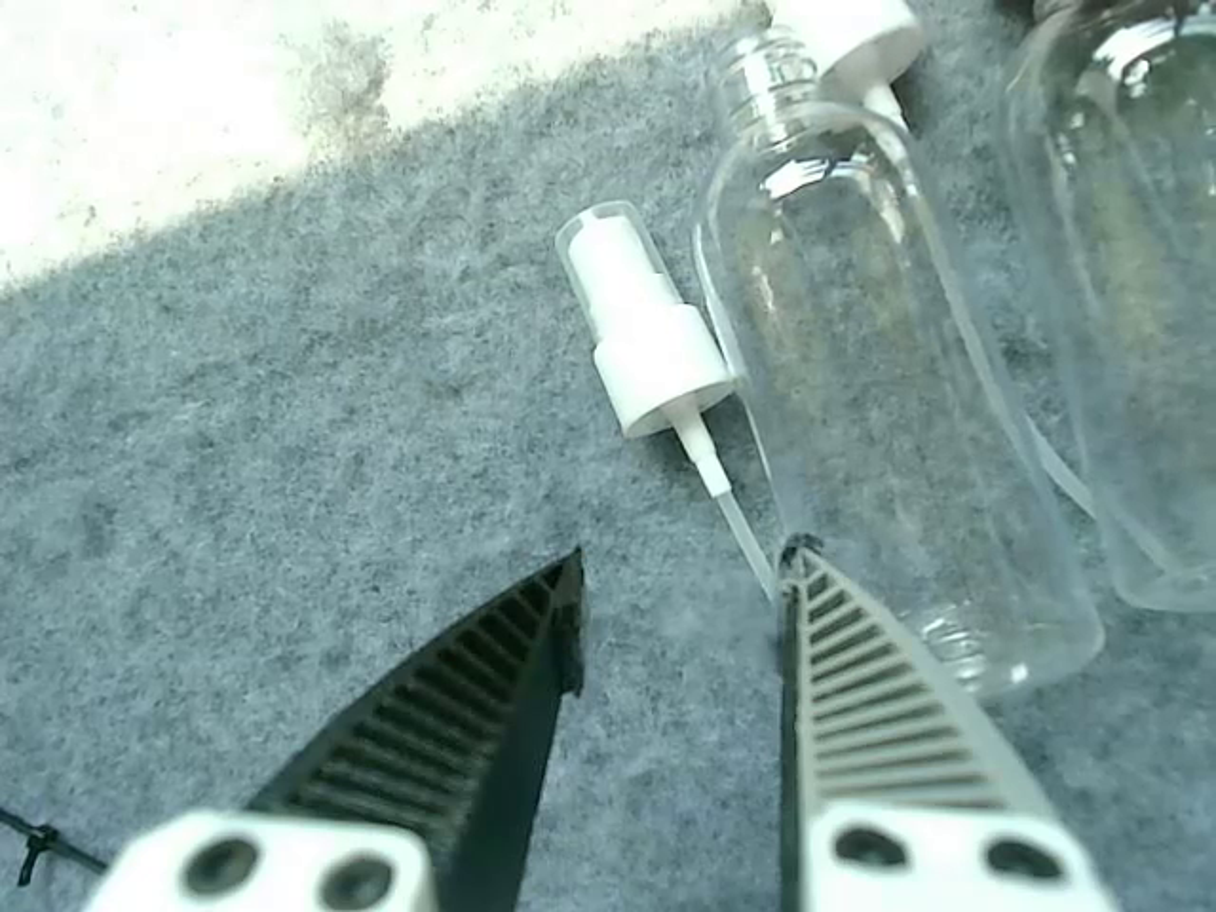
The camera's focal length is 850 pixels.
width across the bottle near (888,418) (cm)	4.5
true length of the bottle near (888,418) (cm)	12.3
